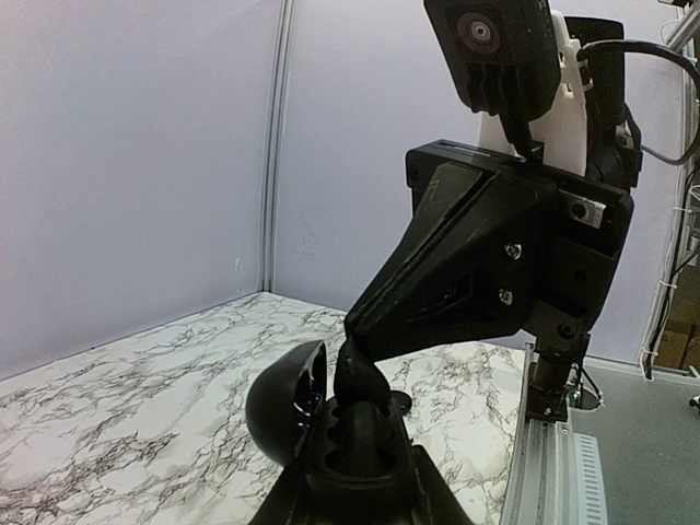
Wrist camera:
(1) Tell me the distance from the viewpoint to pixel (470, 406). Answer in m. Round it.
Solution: 0.52
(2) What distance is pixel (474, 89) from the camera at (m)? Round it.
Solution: 0.11
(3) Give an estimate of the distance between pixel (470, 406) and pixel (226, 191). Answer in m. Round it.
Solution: 0.74
